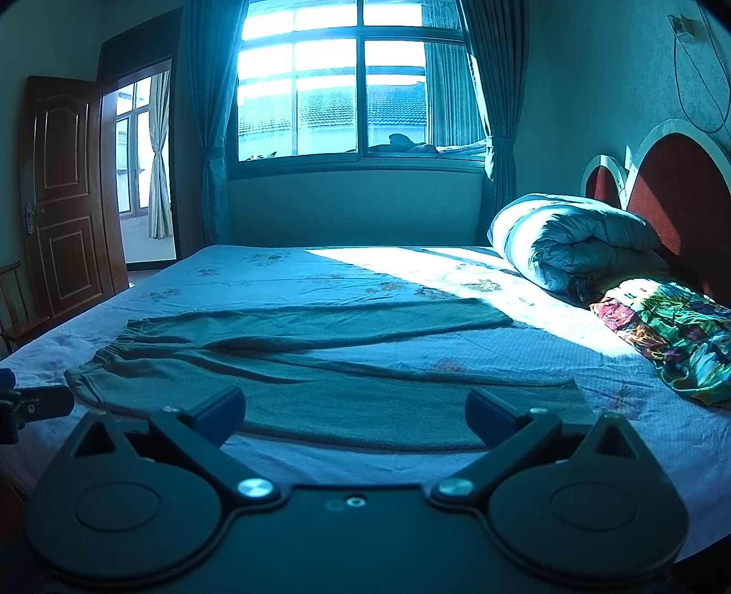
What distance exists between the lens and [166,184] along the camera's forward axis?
11.076 feet

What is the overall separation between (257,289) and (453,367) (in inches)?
25.12

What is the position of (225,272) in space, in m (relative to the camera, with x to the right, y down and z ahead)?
(-0.501, -0.151, 1.220)

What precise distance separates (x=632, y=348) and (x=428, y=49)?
2.268 metres

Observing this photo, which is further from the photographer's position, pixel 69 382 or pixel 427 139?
pixel 427 139

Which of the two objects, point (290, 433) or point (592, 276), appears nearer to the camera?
point (290, 433)

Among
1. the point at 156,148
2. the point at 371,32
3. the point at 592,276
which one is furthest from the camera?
the point at 156,148

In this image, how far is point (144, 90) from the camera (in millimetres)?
3012

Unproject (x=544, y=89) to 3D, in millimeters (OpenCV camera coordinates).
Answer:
(1162, -1379, 1544)

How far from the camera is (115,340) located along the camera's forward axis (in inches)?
25.52

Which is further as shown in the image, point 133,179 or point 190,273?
point 133,179

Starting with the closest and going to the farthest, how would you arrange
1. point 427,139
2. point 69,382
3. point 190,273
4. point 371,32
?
point 69,382
point 190,273
point 371,32
point 427,139

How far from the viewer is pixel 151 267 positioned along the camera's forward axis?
3624 millimetres

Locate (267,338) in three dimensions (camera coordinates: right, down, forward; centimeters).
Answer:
(-16.5, 4.9, 60.7)

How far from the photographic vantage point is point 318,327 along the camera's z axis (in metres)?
0.707

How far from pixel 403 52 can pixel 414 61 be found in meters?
0.106

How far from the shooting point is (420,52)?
181.0cm

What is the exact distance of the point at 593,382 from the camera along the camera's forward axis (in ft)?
1.530

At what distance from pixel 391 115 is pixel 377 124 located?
0.122 meters

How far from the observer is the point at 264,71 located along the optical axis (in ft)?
6.044

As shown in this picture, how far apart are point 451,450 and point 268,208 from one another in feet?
6.223

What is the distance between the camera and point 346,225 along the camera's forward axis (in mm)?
1984

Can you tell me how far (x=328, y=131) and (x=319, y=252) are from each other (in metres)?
1.080
